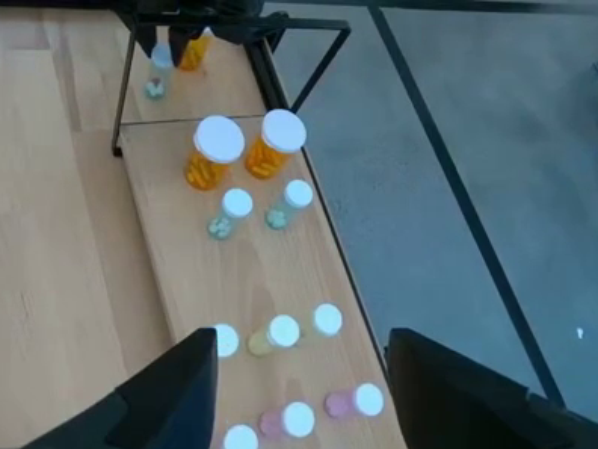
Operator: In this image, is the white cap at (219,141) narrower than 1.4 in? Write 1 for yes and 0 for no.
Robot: 0
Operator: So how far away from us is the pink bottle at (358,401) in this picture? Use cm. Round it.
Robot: approximately 40 cm
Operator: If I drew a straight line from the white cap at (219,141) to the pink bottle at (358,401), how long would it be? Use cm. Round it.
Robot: approximately 26 cm
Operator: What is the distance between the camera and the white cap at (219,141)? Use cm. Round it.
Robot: approximately 44 cm
